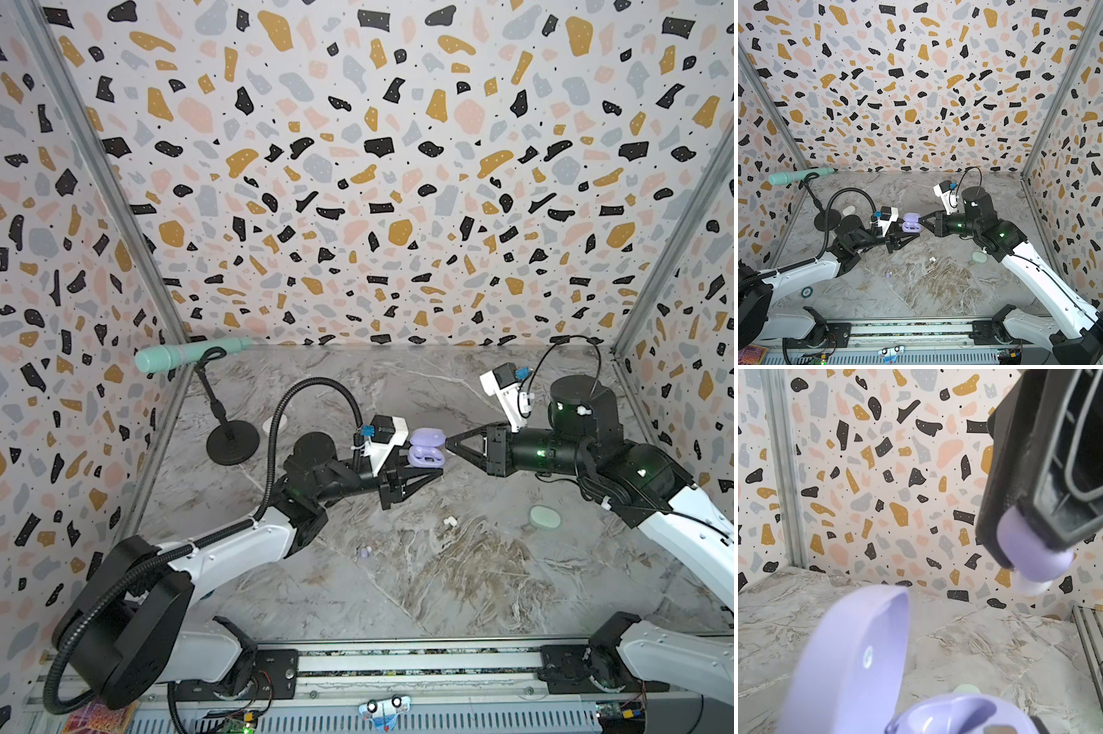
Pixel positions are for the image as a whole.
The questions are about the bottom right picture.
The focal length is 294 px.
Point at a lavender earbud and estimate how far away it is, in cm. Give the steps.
Location: (1034, 559)
Edges: (996, 533), (1058, 577)
Apparent span = sqrt((1058 - 996)^2 + (577 - 533)^2) = 76 px
Physical span ≈ 1.9 cm
Distance from the camera = focal length * physical span / apparent span = 294 * 1.9 / 76 = 7.4 cm
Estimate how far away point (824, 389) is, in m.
0.644
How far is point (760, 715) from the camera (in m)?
0.380
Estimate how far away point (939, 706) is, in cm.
8.7
